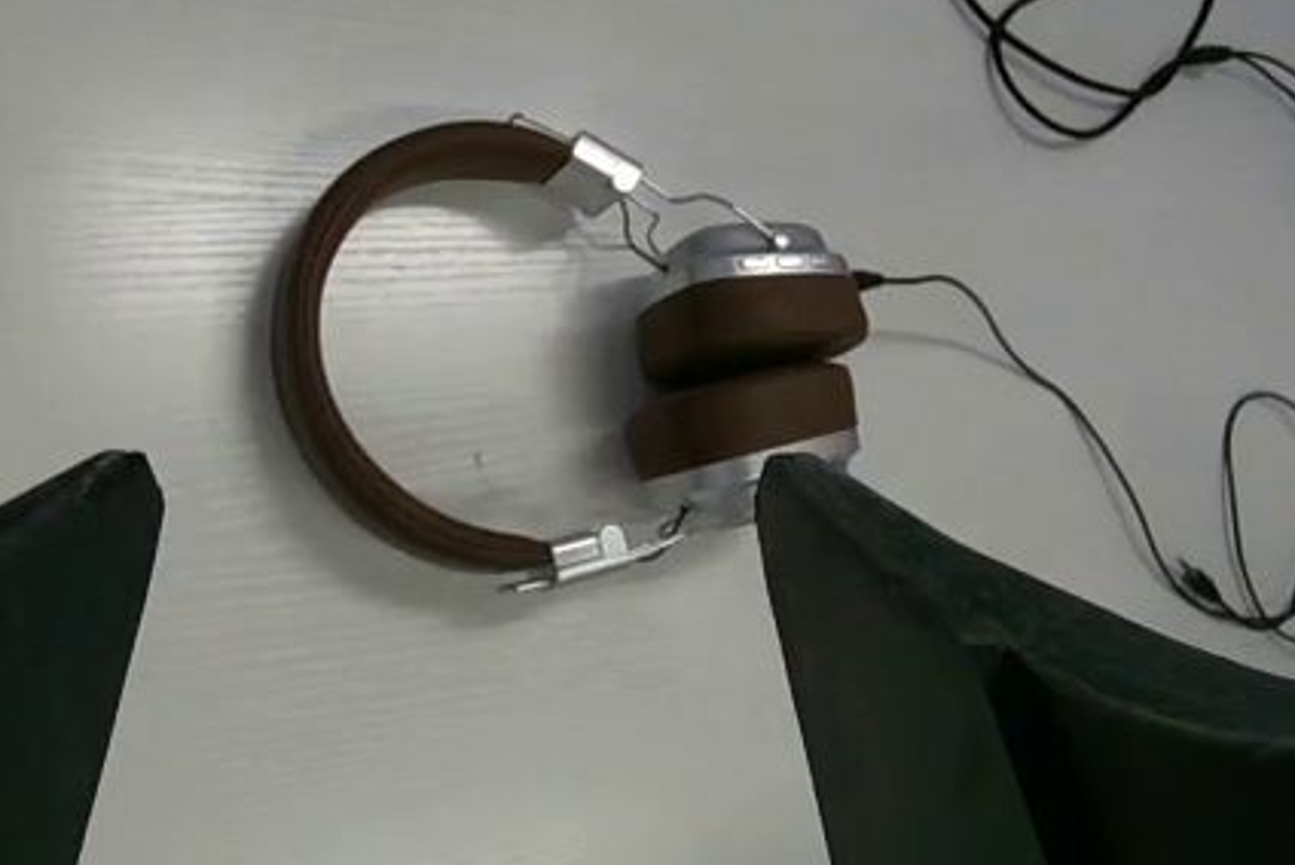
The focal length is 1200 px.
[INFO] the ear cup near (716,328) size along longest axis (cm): 7.7
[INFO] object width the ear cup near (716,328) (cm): 3.2
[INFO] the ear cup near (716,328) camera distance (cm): 39.3
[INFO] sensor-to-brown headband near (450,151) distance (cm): 40.0
